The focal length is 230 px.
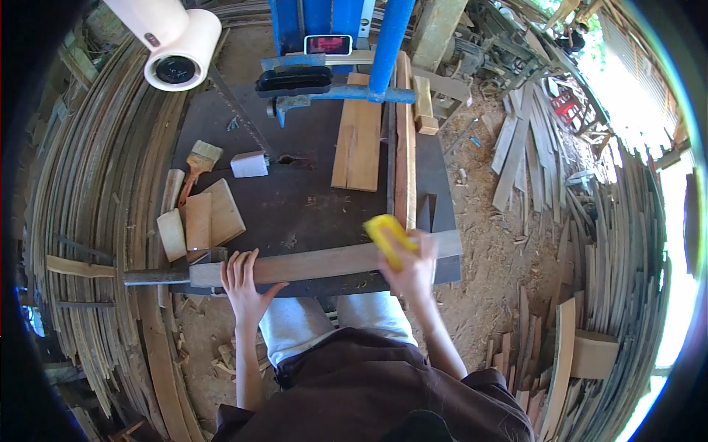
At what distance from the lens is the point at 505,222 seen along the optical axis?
1434mm

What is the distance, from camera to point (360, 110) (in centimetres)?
56.0

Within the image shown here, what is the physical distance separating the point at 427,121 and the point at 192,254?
697 millimetres

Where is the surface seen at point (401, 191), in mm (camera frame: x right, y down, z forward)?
(97, -73, 490)

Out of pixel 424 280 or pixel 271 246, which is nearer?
pixel 424 280

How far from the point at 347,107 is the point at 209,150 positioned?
39.0cm

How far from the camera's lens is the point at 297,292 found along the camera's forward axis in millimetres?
486

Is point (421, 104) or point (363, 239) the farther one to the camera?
point (421, 104)

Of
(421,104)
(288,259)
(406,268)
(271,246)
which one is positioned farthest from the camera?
(421,104)

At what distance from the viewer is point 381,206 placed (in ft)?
1.723

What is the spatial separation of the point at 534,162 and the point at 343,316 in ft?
6.963

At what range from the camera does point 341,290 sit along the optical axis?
0.495 m

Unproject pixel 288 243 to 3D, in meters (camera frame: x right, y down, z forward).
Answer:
(-0.154, 0.041, 0.486)

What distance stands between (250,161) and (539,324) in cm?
202.0

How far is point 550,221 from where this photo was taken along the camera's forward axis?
1486 millimetres

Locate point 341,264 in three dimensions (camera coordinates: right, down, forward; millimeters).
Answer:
(-31, 77, 430)

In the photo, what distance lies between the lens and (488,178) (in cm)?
151.5

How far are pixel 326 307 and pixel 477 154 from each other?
158.2cm

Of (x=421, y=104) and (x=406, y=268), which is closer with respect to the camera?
(x=406, y=268)

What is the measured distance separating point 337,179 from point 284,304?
314mm

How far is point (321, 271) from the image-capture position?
1.387 ft

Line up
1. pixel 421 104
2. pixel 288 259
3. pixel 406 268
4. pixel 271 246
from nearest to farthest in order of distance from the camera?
pixel 406 268, pixel 288 259, pixel 271 246, pixel 421 104

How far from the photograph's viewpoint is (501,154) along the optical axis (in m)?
1.500
